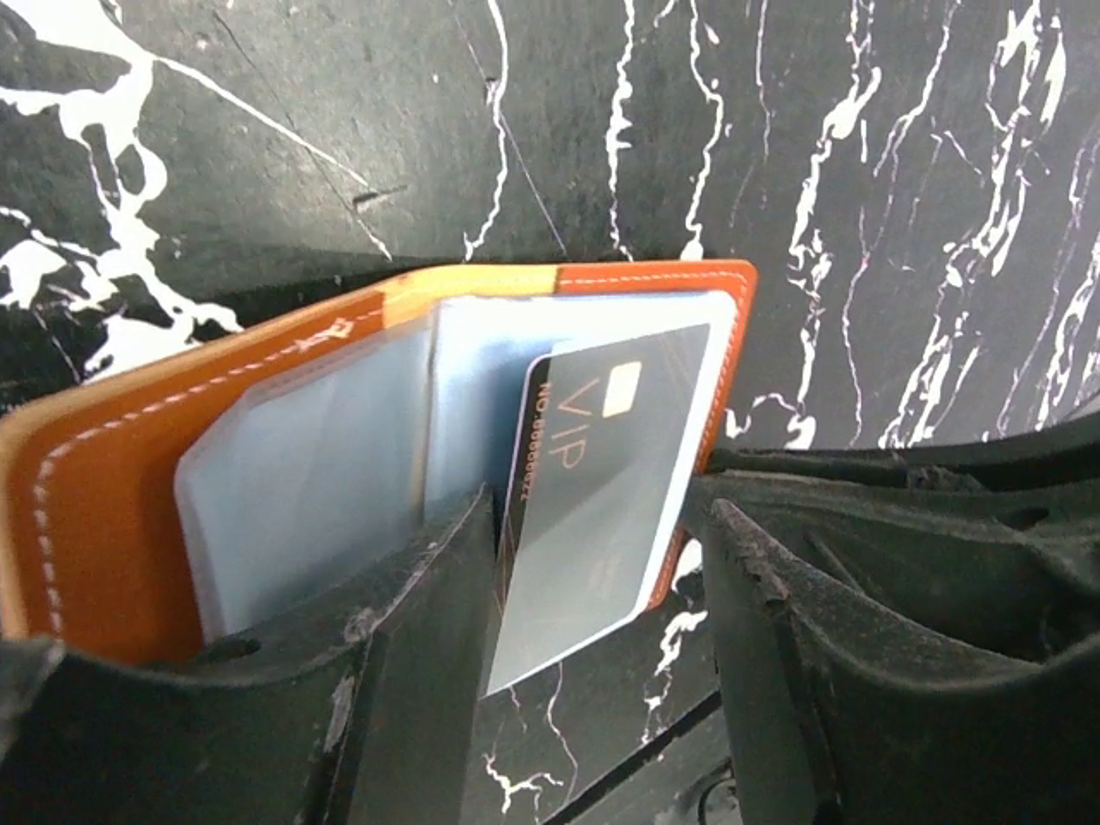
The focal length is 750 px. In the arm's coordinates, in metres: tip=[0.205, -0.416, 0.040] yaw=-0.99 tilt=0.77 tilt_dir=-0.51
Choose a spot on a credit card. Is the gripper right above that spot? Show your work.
Credit card: at (605, 482)
Where the gripper would land: (572, 491)
Offset right in the picture: about 0.010 m
Offset up in the picture: about -0.003 m
Picture right, in the arm's axes = (cos(yaw), sin(yaw)) = (cos(-0.99), sin(-0.99)) = (0.549, -0.836)
Picture up, in the arm's axes = (-sin(yaw), cos(yaw)) = (0.836, 0.549)
Move = offset right * picture right + offset up * picture up = 0.010 * (0.549, -0.836) + (-0.003) * (0.836, 0.549) = (0.003, -0.010) m
Target = tip + move = (0.205, -0.416) + (0.003, -0.010) = (0.208, -0.426) m
Length of the move = sqrt(0.003^2 + (-0.010)^2) = 0.010 m
Lined up (within 0.02 m)? 0.010 < 0.02, so yes
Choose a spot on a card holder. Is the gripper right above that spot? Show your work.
Card holder: at (98, 499)
Where the gripper would land: (572, 491)
Offset right in the picture: about -0.075 m
Offset up in the picture: about 0.033 m
Picture right, in the arm's axes = (cos(yaw), sin(yaw)) = (cos(-0.99), sin(-0.99)) = (0.549, -0.836)
Picture up, in the arm's axes = (-sin(yaw), cos(yaw)) = (0.836, 0.549)
Move = offset right * picture right + offset up * picture up = -0.075 * (0.549, -0.836) + 0.033 * (0.836, 0.549) = (-0.014, 0.081) m
Target = tip + move = (0.205, -0.416) + (-0.014, 0.081) = (0.191, -0.335) m
Length of the move = sqrt((-0.014)^2 + 0.081^2) = 0.082 m
Lined up (within 0.02 m)? 0.082 >= 0.02, so no
